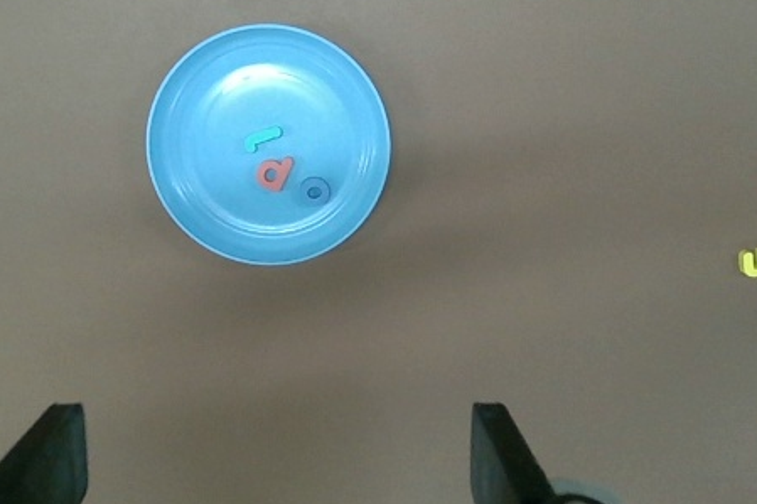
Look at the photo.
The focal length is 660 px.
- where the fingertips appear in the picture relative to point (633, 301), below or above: below
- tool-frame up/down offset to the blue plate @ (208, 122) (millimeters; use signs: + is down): -69
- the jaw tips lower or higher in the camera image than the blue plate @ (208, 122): lower
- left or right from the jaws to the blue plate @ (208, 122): left
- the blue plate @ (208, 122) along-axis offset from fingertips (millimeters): 388
